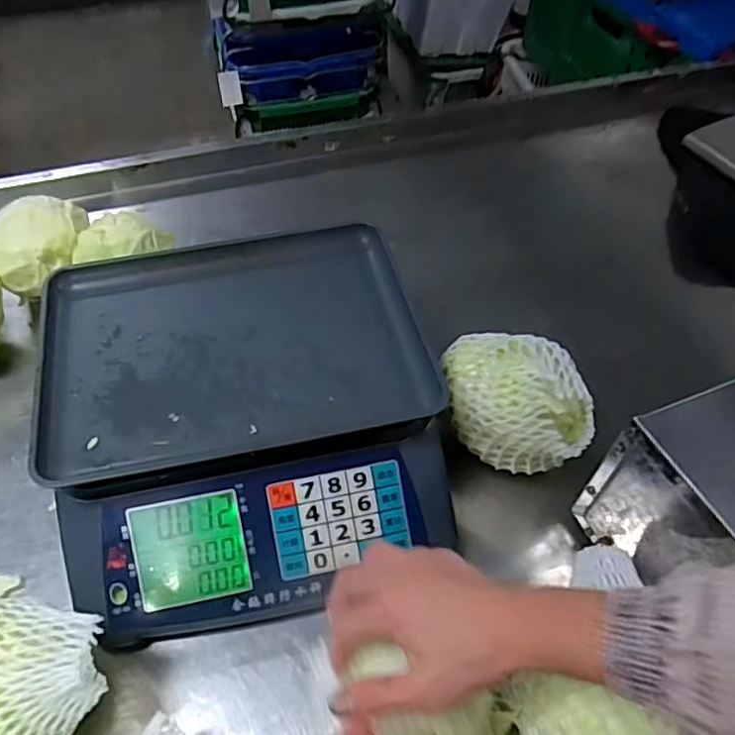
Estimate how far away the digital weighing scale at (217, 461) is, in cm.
57.6
